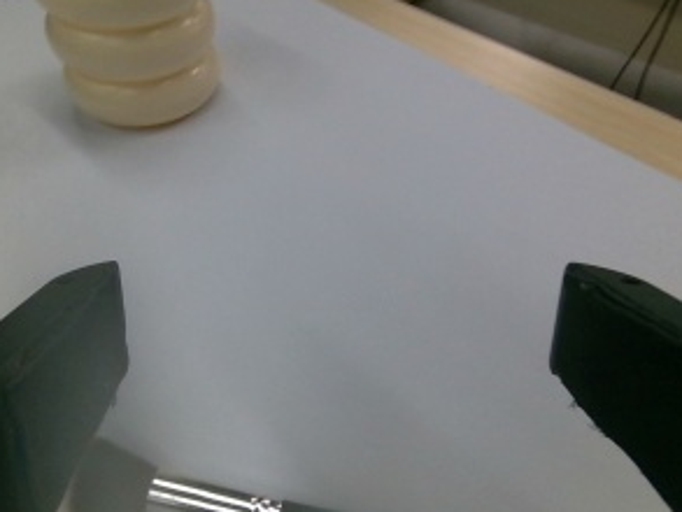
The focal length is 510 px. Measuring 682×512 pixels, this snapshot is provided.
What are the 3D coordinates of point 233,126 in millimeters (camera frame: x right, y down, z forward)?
(-70, -84, 324)

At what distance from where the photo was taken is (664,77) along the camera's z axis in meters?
1.29

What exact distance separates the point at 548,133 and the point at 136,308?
275mm

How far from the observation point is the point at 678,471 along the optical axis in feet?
0.25

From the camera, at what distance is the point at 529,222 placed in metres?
0.28

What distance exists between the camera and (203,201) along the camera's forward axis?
0.911 ft

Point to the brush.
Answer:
(268,510)

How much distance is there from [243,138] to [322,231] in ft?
0.31

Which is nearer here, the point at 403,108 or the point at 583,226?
the point at 583,226

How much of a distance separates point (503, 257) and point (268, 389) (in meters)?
0.14

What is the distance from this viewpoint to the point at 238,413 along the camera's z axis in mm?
200

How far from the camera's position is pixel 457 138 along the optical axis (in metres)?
0.33

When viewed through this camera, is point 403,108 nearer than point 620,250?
No

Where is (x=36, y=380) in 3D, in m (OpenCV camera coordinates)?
(-0.040, 0.016, 0.063)

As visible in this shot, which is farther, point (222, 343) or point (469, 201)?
point (469, 201)

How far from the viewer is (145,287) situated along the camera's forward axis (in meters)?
0.24

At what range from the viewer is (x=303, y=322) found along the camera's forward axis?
9.08 inches

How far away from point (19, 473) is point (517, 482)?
0.583ft
